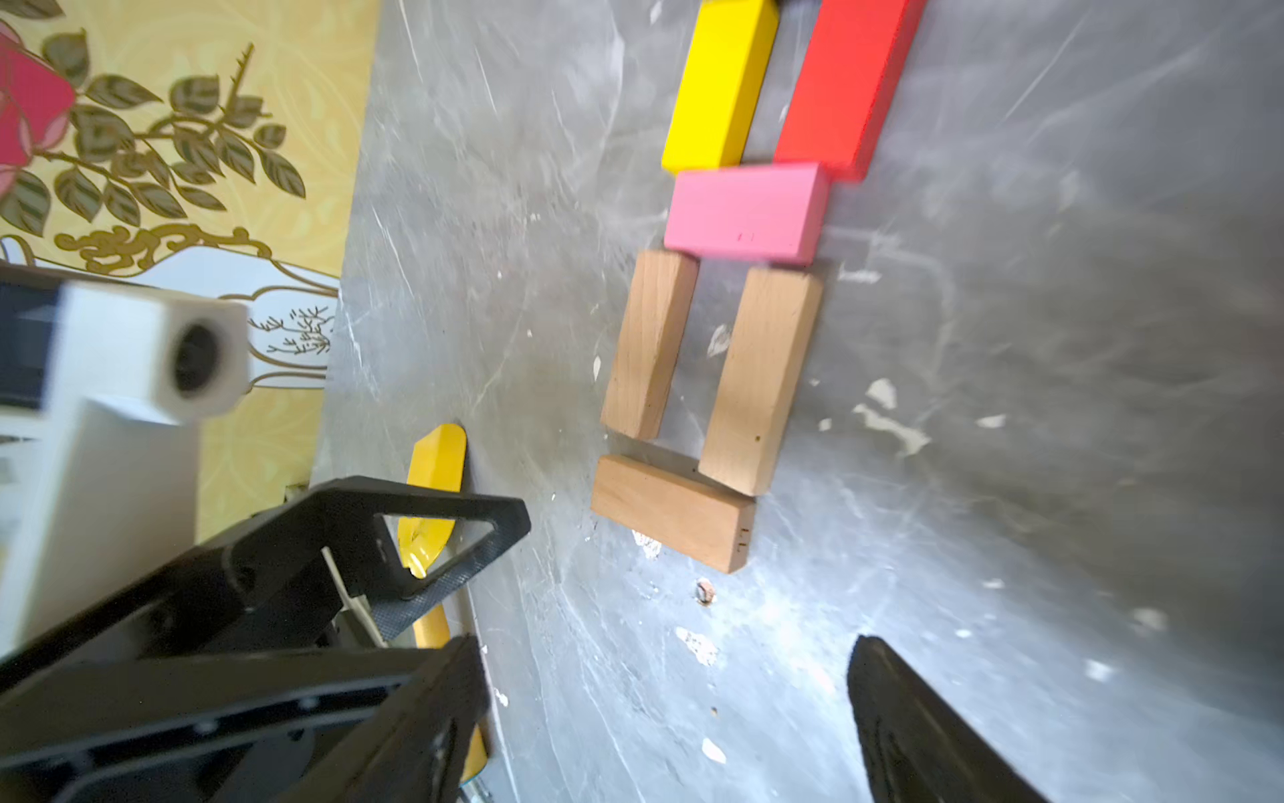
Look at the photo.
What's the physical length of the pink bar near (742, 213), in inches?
2.4 inches
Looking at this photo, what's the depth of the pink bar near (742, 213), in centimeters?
16.6 centimeters
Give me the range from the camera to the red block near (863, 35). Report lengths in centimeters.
14.2 centimeters
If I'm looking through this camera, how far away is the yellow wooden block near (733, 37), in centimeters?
17.0 centimeters
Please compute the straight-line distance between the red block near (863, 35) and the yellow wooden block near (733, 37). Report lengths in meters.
0.050 meters
